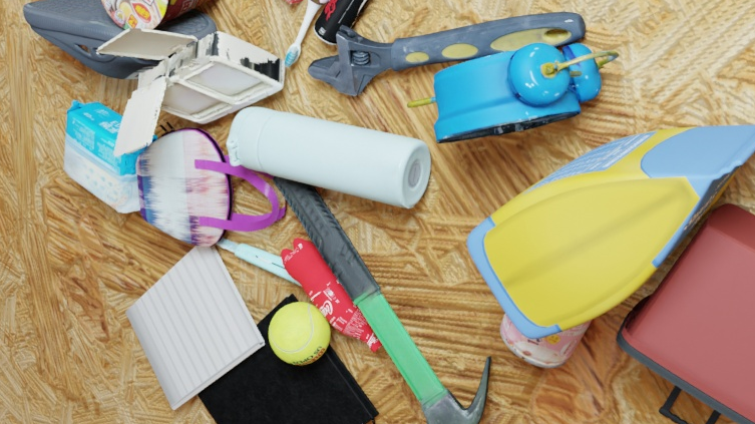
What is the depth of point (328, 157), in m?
0.864
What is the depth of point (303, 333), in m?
0.936
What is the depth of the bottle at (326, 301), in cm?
95.7
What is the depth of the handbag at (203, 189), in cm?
101.3
